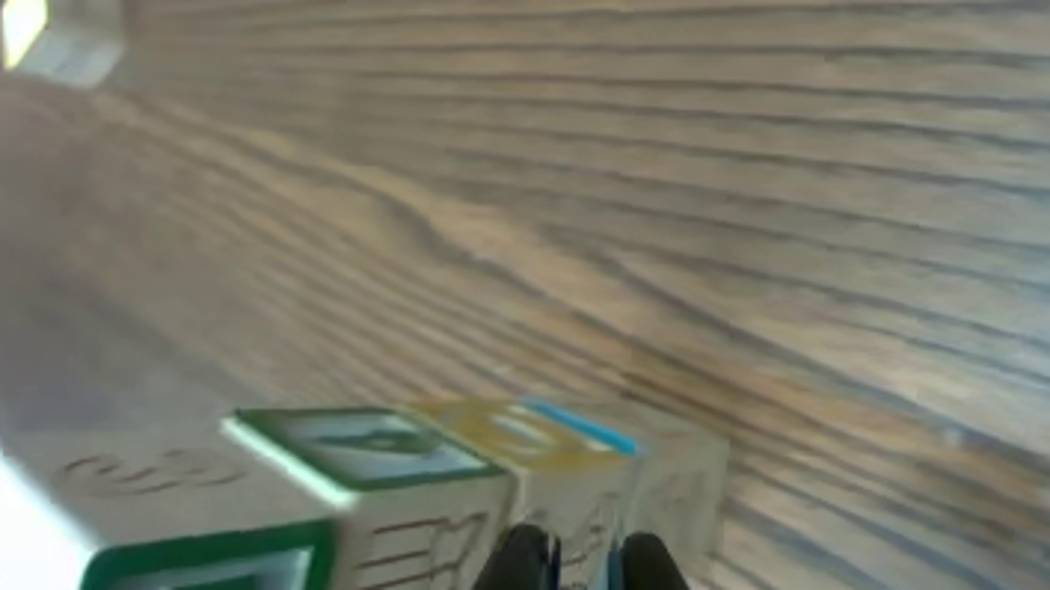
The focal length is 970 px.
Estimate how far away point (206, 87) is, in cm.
31.8
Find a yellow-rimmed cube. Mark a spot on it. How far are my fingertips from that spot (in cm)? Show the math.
Where the fingertips would meet: pixel (609, 580), depth ≈ 9.5 cm
Yellow-rimmed cube: pixel (63, 13), depth ≈ 33.7 cm
Forward = object depth − fingertip depth = 33.7 − 9.5 = 24.2 cm
Right of the fingertips ≈ -19.3 cm
Down from the fingertips ≈ -11.0 cm
Distance = √(forward² + right² + down²) = √(24.2² + (-19.3)² + (-11.0)²) = 32.9 cm
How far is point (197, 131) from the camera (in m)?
0.317
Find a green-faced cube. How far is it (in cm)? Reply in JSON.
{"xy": [134, 570], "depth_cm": 9.1}
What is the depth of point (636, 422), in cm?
17.8
